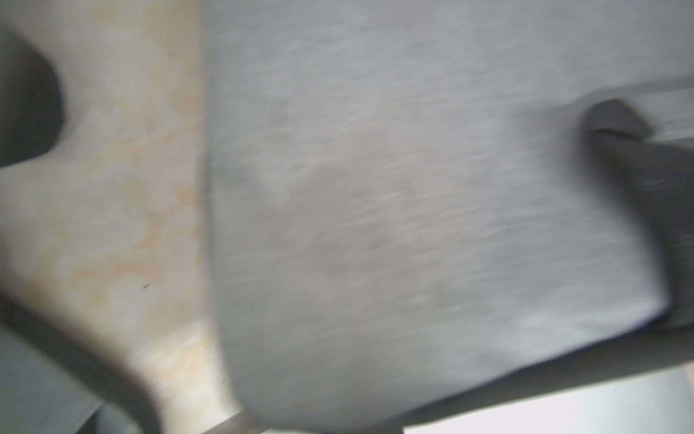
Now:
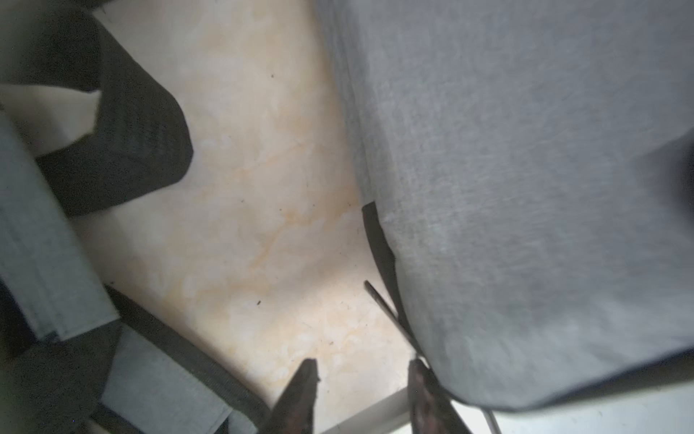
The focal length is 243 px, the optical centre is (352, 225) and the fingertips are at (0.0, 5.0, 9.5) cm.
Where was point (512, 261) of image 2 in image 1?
[352, 216]
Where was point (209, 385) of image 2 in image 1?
[77, 374]
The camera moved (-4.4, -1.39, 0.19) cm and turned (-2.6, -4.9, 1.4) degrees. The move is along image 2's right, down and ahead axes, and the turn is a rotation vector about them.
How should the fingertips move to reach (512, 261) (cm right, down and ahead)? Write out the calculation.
Same point in image 1: (352, 216)
Lens distortion: small
Corrected for the turn = (352, 216) rotated by (2.6, 4.9, -1.4) degrees = (373, 205)
Parallax in x = 373 - 512 = -139 px
Pixels from centre = 373 - 352 = 21 px
Depth = (focal length * move right - pixels from centre * move ahead) / parallax = (243 * (-4.4) - 21 * 0.19) / (-139) = (-1069.2 - 3.99) / (-139) = -1073.19 / (-139) = 7.7 cm
Right of the camera = (x - centre x) * depth / focal length = (512 - 352) * 7.7 / 243 = 5.1 cm
Down from the camera = (y - centre y) * depth / focal length = (261 - 225) * 7.7 / 243 = 1.1 cm
Offset = (right, down, depth) - fingertips = (5.1, 1.1, 7.7) - (0.0, 5.0, 9.5) = (5.1, -3.9, -1.8) cm
If I closed now, would that point be between the fingertips? no
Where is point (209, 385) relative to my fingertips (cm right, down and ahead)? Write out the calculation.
Same point in image 1: (77, 374)
Lens distortion: small
Corrected for the turn = (77, 374) rotated by (2.6, 4.9, -1.4) degrees = (129, 353)
Parallax in x = 129 - 209 = -80 px
Pixels from centre = 129 - 352 = -223 px
Depth = (focal length * move right - pixels from centre * move ahead) / parallax = (243 * (-4.4) - (-223) * 0.19) / (-80) = (-1069.2 - (-42.37)) / (-80) = -1026.83 / (-80) = 12.8 cm
Right of the camera: about -7.5 cm
Down from the camera: about 7.9 cm
Offset = (right, down, depth) - fingertips = (-7.5, 7.9, 12.8) - (0.0, 5.0, 9.5) = (-7.5, 2.9, 3.3) cm
If I closed now, would that point be between the fingertips? no
